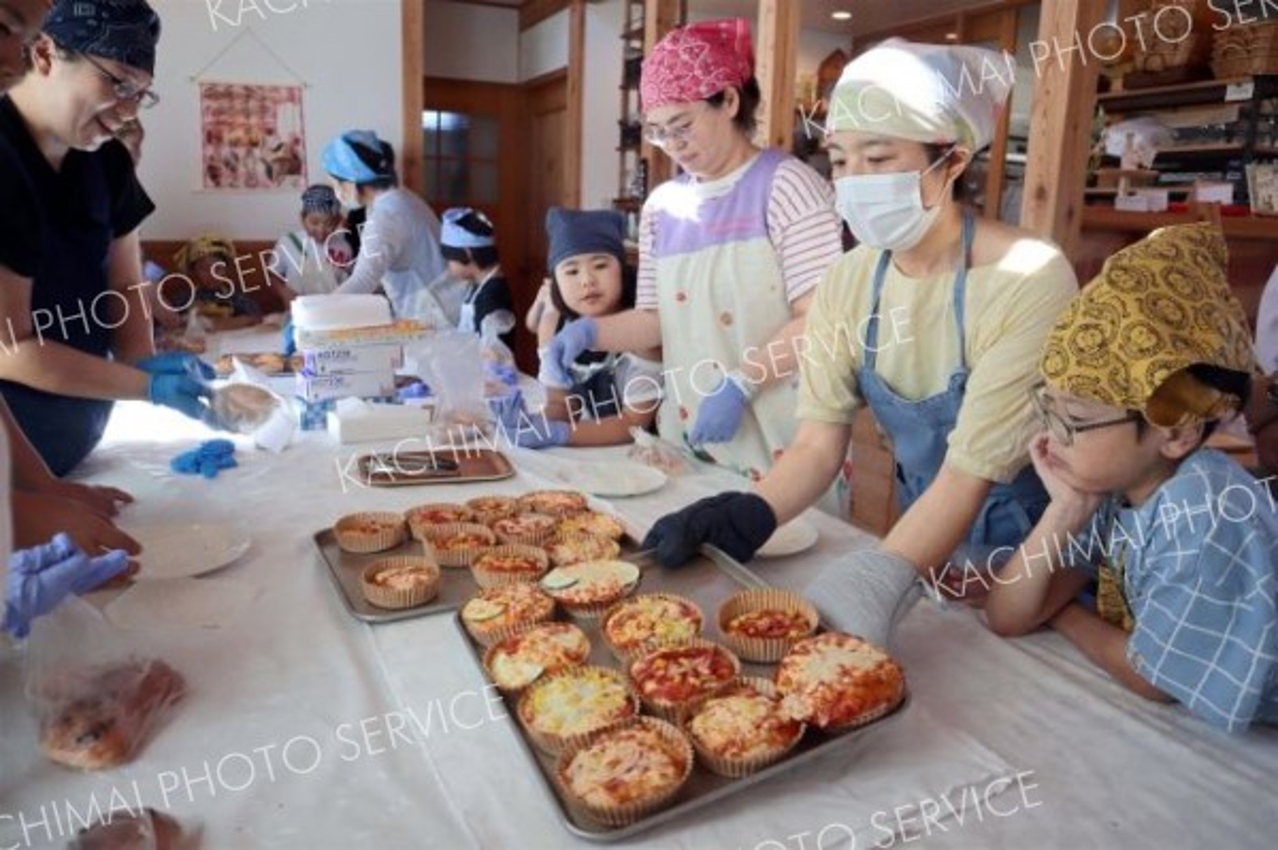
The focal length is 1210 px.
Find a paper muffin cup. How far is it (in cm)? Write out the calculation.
Position in the image: (635, 806)
Edge pixels: (565, 802), (691, 748)
Apparent size = √((691 − 565)² + (802 − 748)²) = 137 px
Physical size ≈ 11.0 cm
Distance = focal length × physical size ÷ apparent size = 1210 × 11.0 ÷ 137 = 97.2 cm
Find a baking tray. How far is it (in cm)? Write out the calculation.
Position in the image: (446, 582)
Edge pixels: (335, 578), (637, 548)
Apparent size = √((637 − 335)² + (578 − 548)²) = 303 px
Physical size ≈ 34.9 cm
Distance = focal length × physical size ÷ apparent size = 1210 × 34.9 ÷ 303 = 139.4 cm
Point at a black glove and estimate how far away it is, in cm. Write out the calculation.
Position in the image: (714, 527)
Edge pixels: (644, 544), (776, 516)
Apparent size = √((776 − 644)² + (544 − 516)²) = 135 px
Physical size ≈ 15.7 cm
Distance = focal length × physical size ÷ apparent size = 1210 × 15.7 ÷ 135 = 140.7 cm
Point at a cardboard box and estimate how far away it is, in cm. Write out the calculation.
Position in the image: (361, 335)
Edge pixels: (297, 341), (424, 331)
Apparent size = √((424 − 297)² + (341 − 331)²) = 127 px
Physical size ≈ 23.2 cm
Distance = focal length × physical size ÷ apparent size = 1210 × 23.2 ÷ 127 = 221.0 cm
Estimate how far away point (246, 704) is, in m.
1.15
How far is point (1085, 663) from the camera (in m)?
1.23
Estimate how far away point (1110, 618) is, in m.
1.25
